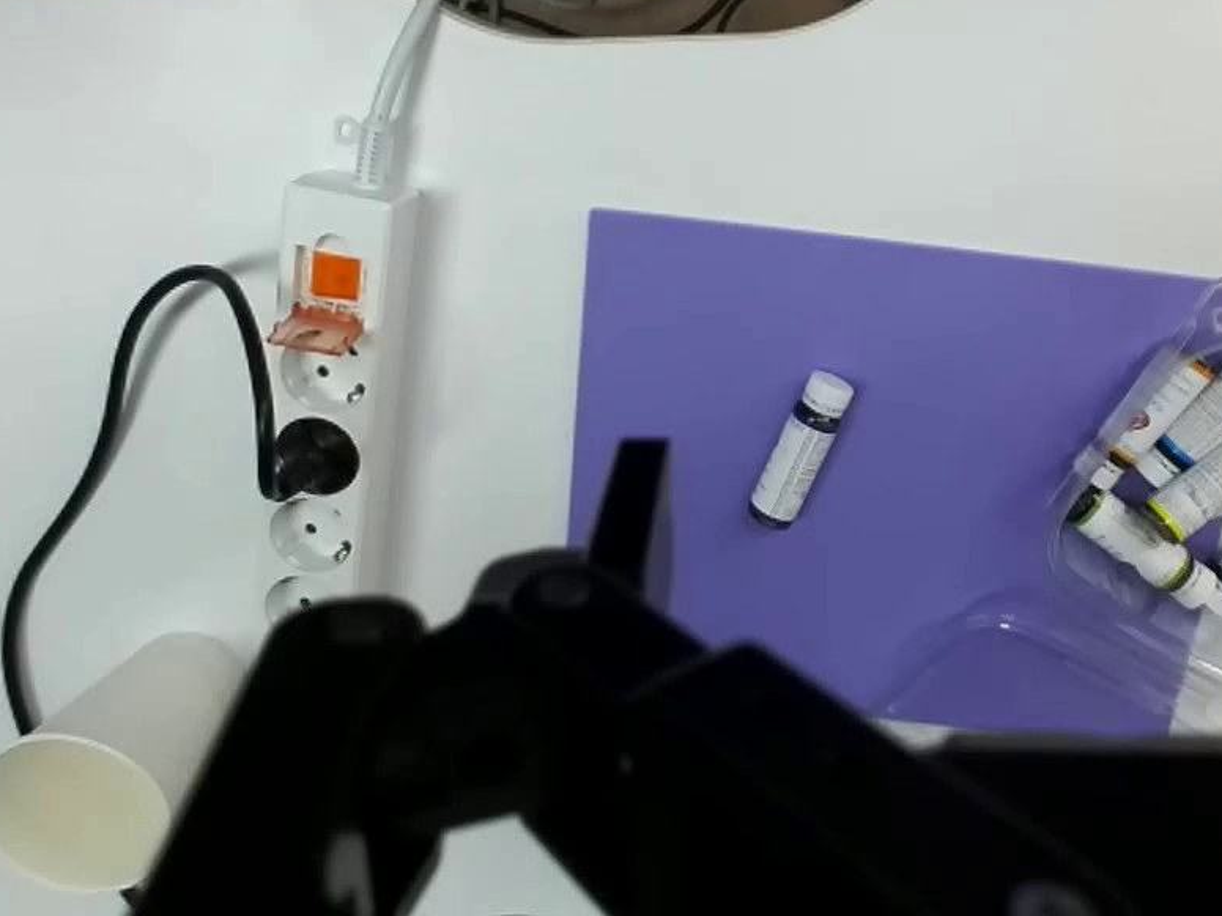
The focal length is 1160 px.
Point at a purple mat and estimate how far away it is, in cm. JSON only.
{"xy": [718, 302], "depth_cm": 54.7}
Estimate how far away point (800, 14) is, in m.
1.313
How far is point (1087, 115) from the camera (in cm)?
52.3
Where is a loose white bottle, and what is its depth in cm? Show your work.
Position in the image: (802, 452)
Endpoints: (765, 523), (837, 376)
Span in pixels = √((837 − 765)² + (523 − 376)²) = 164 px
Actual span ≈ 8.1 cm
Distance = focal length × actual span ÷ span in pixels = 1160 × 8.1 ÷ 164 = 57.3 cm
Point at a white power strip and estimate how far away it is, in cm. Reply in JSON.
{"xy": [388, 241], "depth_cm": 51.9}
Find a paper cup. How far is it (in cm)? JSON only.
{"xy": [74, 806], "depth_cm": 51.0}
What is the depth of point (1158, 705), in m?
0.619
